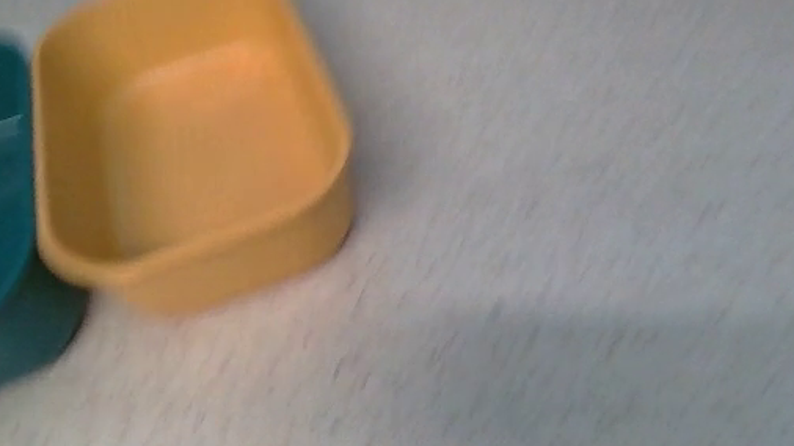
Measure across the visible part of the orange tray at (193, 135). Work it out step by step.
True size ≈ 16.2 cm
Edge pixels: (36, 198), (330, 83)
Apparent size = √((330 - 36)² + (198 - 83)²) = 316 px
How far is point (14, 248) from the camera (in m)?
0.380
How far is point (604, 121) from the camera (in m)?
0.380
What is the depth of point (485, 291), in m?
0.328
